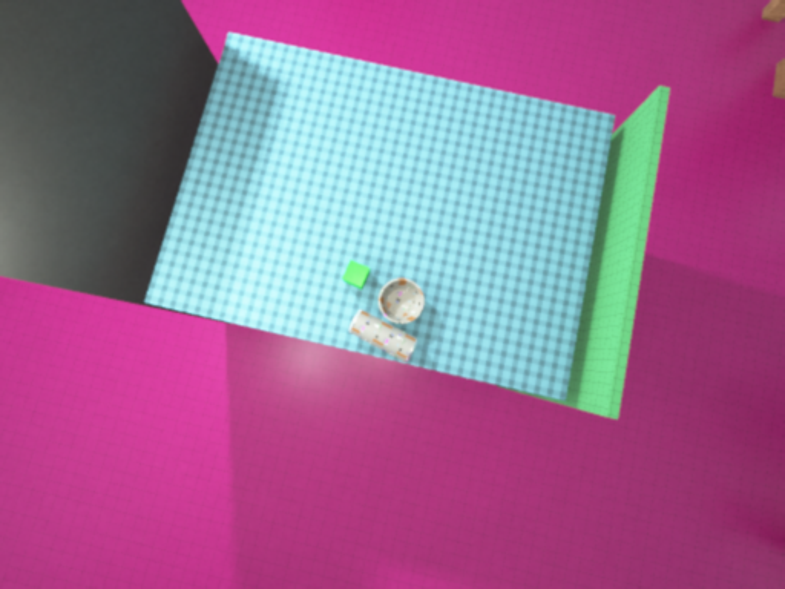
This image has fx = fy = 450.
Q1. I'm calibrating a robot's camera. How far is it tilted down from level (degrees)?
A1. 82°

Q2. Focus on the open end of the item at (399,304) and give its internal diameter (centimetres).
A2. 8.4 centimetres

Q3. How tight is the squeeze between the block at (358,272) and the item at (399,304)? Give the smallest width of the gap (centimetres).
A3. 4.0 centimetres

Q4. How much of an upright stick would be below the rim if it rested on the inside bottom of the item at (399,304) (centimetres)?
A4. 3.4 centimetres

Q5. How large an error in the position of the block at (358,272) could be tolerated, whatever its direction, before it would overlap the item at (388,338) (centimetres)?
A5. 4.4 centimetres

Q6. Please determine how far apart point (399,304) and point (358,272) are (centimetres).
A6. 11.0 centimetres

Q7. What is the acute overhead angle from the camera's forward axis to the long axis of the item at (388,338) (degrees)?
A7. 63°

